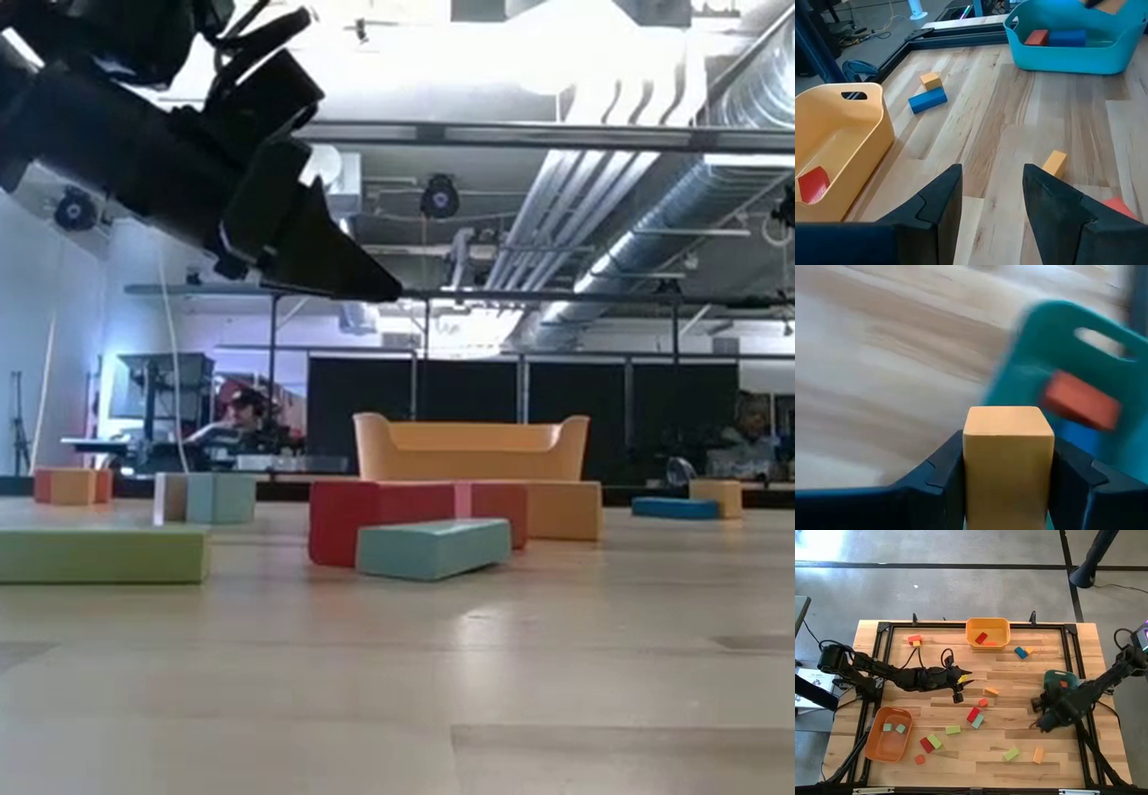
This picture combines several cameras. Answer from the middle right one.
farthest of point (962, 463) and the red block near (1080, 401)	The red block near (1080, 401)
the teal tray near (1147, 405) or the orange block near (1008, 464) nearer camera	The orange block
depth reading for point (1123, 320)	26.6 centimetres
point (1124, 311) z-depth	26.9 centimetres
more remote of point (971, 446) and point (1074, 373)	Point (1074, 373)
point (1115, 405) range from camera	20.8 centimetres
point (944, 431) distance from viewpoint	21.8 centimetres
